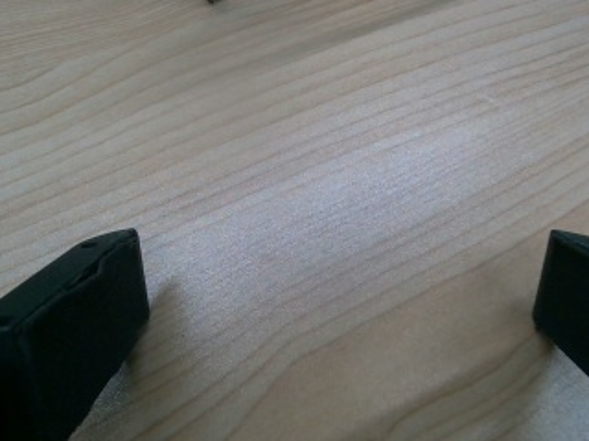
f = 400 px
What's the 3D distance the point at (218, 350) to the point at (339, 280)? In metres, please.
0.034 metres

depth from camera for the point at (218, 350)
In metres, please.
0.093 metres

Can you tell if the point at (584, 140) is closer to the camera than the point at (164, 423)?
No

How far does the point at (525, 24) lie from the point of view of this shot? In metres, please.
0.142 metres

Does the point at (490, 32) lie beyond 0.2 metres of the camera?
No

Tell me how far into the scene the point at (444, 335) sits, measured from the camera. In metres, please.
0.094 metres

